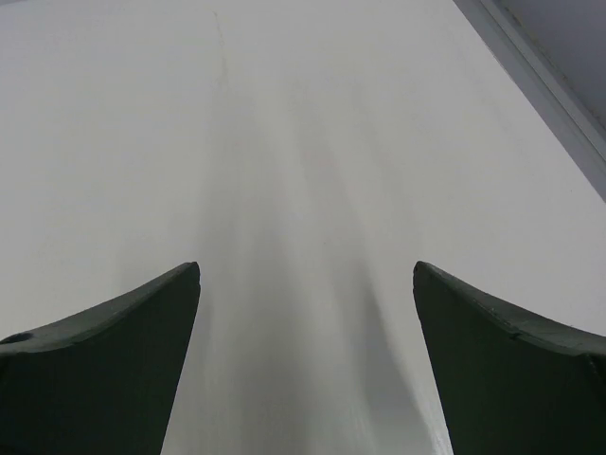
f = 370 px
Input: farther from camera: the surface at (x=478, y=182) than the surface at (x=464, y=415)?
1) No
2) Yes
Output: 2
